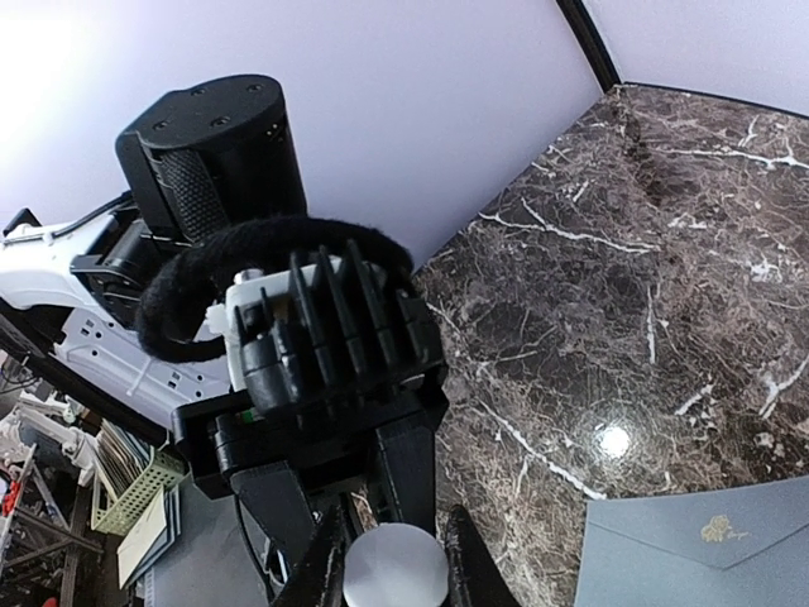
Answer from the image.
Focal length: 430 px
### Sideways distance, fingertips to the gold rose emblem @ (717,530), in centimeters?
From here, 22.2 centimeters to the right.

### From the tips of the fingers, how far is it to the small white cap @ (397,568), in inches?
The fingertips are 0.5 inches from the small white cap @ (397,568).

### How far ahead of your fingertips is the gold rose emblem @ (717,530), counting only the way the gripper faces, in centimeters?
6.3 centimeters forward.

